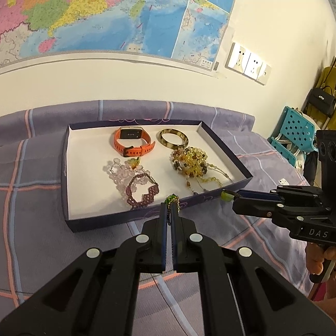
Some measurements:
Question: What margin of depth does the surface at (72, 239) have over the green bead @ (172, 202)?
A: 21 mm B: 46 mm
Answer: A

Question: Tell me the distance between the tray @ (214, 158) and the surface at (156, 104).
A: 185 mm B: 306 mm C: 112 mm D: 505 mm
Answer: A

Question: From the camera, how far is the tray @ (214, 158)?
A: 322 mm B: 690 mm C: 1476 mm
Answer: A

